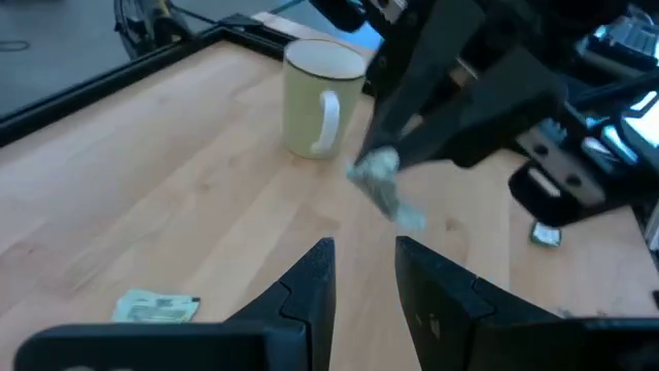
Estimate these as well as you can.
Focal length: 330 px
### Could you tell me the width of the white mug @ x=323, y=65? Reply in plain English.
Probably around 8.3 centimeters.

